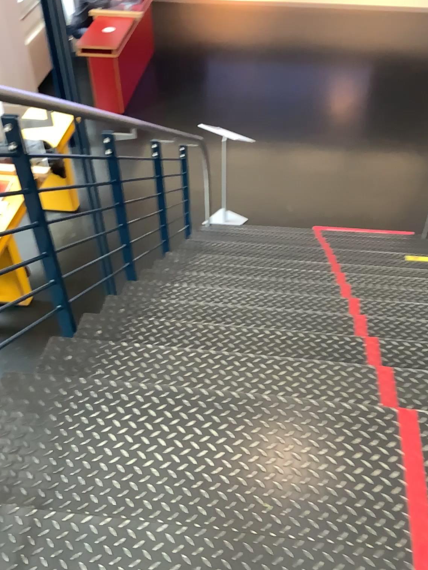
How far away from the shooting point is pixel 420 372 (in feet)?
6.65

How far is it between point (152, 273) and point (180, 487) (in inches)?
82.8

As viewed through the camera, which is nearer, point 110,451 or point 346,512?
point 346,512

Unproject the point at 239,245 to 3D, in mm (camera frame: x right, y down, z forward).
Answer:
(194, -300, 4519)

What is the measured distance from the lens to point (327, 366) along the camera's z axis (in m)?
2.02

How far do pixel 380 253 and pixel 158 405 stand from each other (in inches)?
129

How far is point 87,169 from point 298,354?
1.20m

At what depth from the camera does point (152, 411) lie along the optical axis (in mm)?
1686

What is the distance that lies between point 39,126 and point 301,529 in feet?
4.68

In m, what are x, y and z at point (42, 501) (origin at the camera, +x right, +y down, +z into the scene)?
(-0.41, 0.52, 1.44)

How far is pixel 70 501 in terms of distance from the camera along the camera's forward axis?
4.71 feet

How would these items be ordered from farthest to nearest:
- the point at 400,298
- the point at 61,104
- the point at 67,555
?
the point at 400,298 > the point at 61,104 > the point at 67,555

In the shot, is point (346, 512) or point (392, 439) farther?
point (392, 439)

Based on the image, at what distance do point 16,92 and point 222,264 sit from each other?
7.47 ft

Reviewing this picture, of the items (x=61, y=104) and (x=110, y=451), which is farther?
(x=61, y=104)

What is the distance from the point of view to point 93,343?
87.3 inches

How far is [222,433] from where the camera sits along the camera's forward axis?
1.59m

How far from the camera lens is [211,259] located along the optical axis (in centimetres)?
392

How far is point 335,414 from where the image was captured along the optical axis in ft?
5.52

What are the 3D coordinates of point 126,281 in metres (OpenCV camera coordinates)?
(-0.46, -0.02, 3.21)

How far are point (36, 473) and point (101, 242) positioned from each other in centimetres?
155

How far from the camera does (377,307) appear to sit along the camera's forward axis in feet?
9.29

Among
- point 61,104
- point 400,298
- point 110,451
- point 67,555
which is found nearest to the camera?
point 67,555
